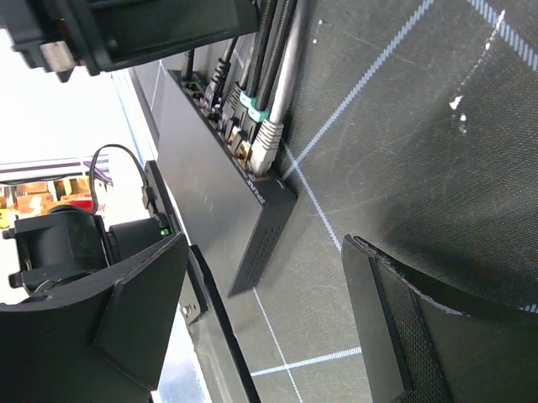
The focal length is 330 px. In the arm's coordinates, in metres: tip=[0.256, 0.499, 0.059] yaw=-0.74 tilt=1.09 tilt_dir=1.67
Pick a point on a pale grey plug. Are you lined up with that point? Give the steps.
Pale grey plug: at (264, 143)
Going straight down, the gripper lands at: (331, 224)
Offset right in the picture ≈ -0.043 m
Offset up in the picture ≈ 0.040 m
Picture right, in the arm's axes = (cos(yaw), sin(yaw)) = (cos(-0.74), sin(-0.74)) = (0.738, -0.674)
Picture up, in the arm's axes = (-sin(yaw), cos(yaw)) = (0.674, 0.738)
Move = offset right · picture right + offset up · picture up = -0.043 · (0.738, -0.674) + 0.040 · (0.674, 0.738) = (-0.005, 0.059) m
New position = tip + move = (0.256, 0.499) + (-0.005, 0.059) = (0.251, 0.558) m
Length of the move = √((-0.005)² + 0.059²) = 0.059 m
Lined up (within 0.02 m)? 0.059 ≥ 0.02, so no
